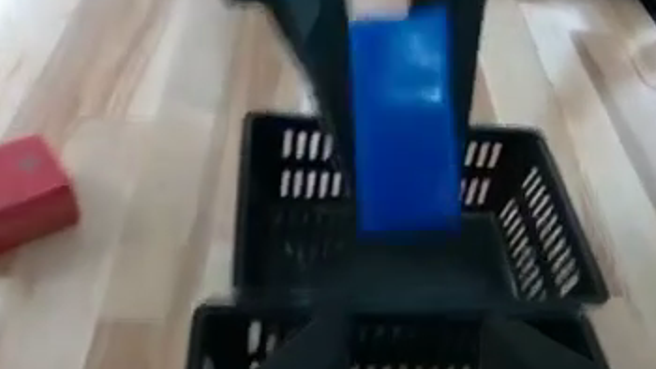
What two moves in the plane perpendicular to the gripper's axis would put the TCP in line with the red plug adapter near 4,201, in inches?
6.9 left, 0.9 down
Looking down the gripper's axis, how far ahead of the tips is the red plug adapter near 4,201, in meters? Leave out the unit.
0.174
